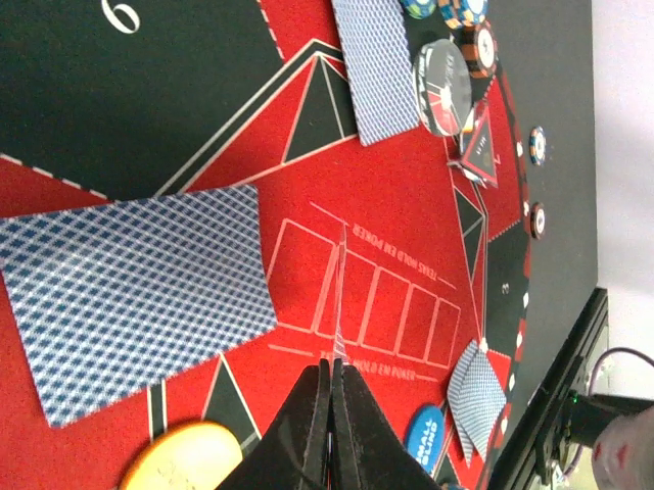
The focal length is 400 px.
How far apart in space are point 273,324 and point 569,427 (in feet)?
1.673

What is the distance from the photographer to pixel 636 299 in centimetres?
70.6

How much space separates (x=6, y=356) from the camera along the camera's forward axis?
11.0 cm

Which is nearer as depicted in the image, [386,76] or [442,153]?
[386,76]

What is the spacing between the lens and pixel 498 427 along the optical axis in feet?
1.226

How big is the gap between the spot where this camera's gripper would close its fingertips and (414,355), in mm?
179

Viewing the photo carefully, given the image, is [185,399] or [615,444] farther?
[615,444]

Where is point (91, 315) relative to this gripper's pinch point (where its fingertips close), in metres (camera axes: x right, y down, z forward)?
(-0.073, -0.012, 0.026)

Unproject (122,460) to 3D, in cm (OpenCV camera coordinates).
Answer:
(-6.9, 7.2, 13.3)

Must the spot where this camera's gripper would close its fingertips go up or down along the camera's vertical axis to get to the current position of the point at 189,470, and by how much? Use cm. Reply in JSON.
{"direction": "down", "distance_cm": 4.9}

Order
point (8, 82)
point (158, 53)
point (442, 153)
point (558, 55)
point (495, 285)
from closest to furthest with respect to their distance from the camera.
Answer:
point (8, 82) → point (158, 53) → point (442, 153) → point (495, 285) → point (558, 55)

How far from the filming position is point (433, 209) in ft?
0.882

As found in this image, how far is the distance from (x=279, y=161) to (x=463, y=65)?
17.1 centimetres

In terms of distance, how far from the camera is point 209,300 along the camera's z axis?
15.0 centimetres

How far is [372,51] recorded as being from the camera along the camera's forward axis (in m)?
0.212

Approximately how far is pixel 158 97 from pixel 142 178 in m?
0.028

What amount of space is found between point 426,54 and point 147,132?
181 mm

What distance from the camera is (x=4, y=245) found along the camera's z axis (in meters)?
0.107

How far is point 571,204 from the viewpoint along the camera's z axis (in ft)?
1.730

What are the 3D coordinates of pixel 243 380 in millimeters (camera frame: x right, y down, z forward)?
(-35, 55, 166)

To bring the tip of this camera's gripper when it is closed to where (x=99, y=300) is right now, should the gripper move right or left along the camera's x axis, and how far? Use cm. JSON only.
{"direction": "left", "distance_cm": 7.1}

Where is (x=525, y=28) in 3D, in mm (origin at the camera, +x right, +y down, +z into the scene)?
(189, -211, 382)

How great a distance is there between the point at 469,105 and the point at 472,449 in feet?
0.892

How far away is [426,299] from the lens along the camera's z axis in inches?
10.56

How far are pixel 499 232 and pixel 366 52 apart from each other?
21.3cm

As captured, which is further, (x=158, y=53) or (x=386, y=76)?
(x=386, y=76)

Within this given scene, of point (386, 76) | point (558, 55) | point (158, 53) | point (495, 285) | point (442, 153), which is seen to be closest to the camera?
point (158, 53)
